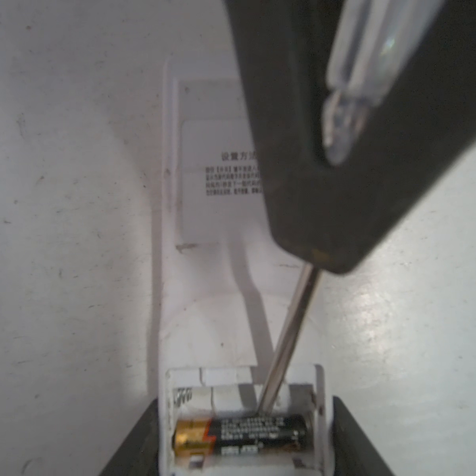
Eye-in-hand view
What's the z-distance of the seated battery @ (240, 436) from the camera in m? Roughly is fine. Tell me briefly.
Its depth is about 0.08 meters.
